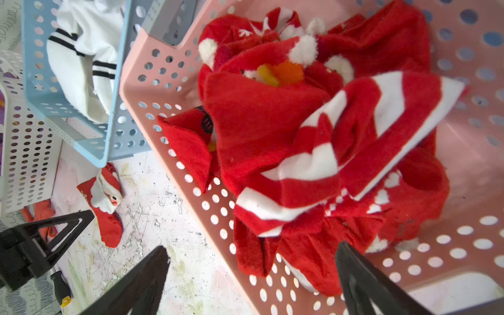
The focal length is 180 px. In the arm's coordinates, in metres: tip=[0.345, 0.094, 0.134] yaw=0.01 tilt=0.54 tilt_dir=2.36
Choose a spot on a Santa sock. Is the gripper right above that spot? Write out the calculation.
Santa sock: at (100, 190)
Spot straight below the gripper: (264, 232)
Offset right in the image ≈ -0.350 m
Offset up in the image ≈ -0.036 m, ignoring height (the point only appears above the landing spot because of the viewpoint)
Image right, in the arm's axes = (cos(yaw), sin(yaw)) = (cos(0.01), sin(0.01)) = (1.000, 0.010)
Image up, in the arm's axes = (-sin(yaw), cos(yaw)) = (-0.010, 1.000)
Move = offset right * image right + offset up * image up = -0.350 * (1.000, 0.010) + (-0.036) * (-0.010, 1.000) = (-0.350, -0.039) m
New position = tip + move = (0.345, 0.094) + (-0.350, -0.039) = (-0.005, 0.055) m
Distance to move = sqrt((-0.350)^2 + (-0.039)^2) = 0.352 m
Lined up (within 0.02 m)? 0.352 >= 0.02, so no
